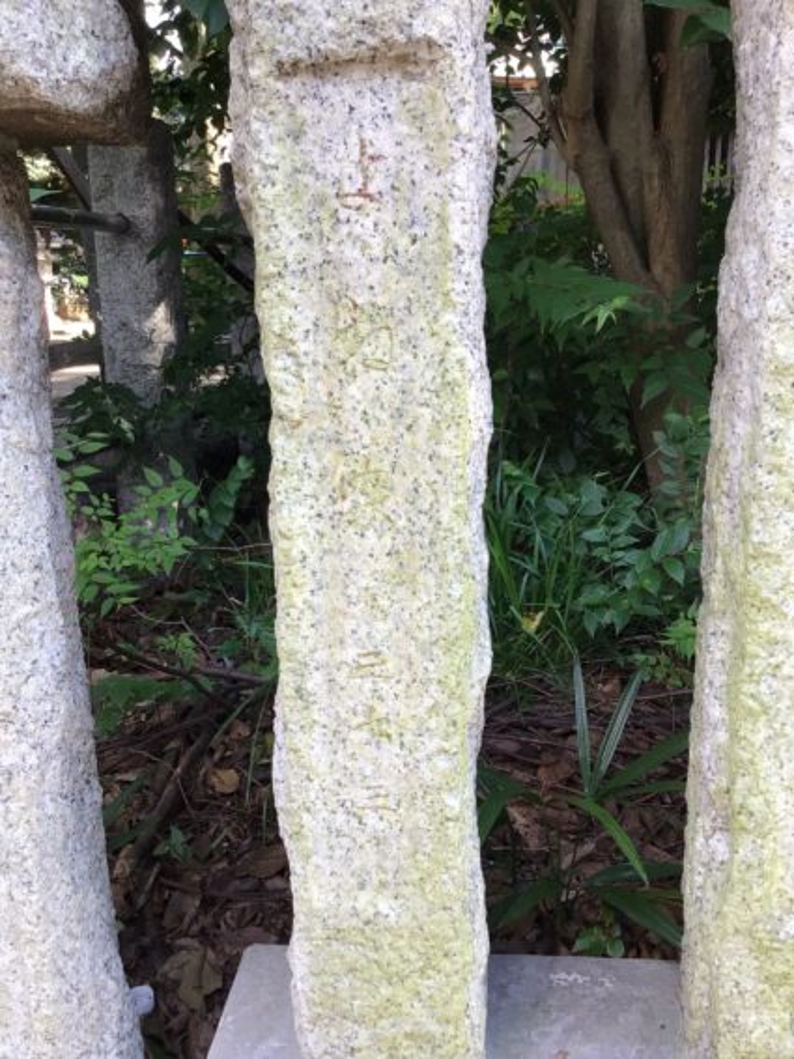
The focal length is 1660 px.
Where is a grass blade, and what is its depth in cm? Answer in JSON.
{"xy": [581, 727], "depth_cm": 157.4}
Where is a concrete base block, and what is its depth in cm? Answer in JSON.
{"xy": [512, 1009], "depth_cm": 137.2}
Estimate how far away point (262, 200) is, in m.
1.11
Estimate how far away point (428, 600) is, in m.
1.16
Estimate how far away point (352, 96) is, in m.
1.09
